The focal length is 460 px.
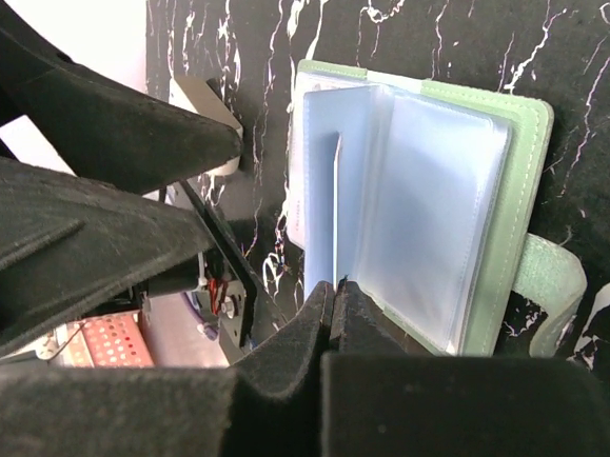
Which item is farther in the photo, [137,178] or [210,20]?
[210,20]

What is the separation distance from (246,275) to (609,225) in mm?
295

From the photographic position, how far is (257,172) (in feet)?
1.093

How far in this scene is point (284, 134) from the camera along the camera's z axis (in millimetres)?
290

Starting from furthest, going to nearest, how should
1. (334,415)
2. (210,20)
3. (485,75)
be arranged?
(210,20), (485,75), (334,415)

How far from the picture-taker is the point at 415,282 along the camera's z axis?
0.597 feet

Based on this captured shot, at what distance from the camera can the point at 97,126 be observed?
20.6cm

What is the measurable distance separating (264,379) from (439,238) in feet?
0.370

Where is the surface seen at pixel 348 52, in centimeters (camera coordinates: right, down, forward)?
(2.1, -8.6, 22.3)

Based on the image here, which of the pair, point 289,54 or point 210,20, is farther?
point 210,20

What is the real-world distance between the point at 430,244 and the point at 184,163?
11.5cm

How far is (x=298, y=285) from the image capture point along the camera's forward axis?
29.7 cm

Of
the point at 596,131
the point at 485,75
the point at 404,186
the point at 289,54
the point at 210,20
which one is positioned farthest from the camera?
the point at 210,20

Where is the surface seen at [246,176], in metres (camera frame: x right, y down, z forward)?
(-0.043, -0.039, 0.352)

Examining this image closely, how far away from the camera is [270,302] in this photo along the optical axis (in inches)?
13.72

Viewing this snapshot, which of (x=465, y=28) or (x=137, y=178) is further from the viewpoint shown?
(x=137, y=178)

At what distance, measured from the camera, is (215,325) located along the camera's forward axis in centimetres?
46.8

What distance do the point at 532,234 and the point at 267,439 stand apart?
125mm

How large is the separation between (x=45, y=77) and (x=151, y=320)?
636 millimetres

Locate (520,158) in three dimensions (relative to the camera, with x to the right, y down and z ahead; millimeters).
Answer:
(67, -22, 135)

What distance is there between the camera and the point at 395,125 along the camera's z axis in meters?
0.179

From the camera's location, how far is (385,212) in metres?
0.193

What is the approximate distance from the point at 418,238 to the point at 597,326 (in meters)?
0.071
